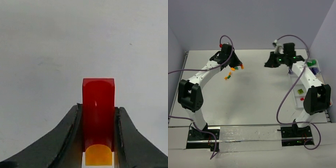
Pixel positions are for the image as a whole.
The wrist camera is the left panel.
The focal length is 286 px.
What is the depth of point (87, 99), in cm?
13.4
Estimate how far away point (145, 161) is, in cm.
8.0
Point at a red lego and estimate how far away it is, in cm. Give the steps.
Position in the image: (98, 96)
Edge pixels: (98, 78), (98, 165)
Span in the image = 165 - 78 = 87 px
Actual span: about 4.0 cm
Depth = focal length * actual span / span in the image = 286 * 4.0 / 87 = 13.1 cm
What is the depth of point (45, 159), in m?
0.079
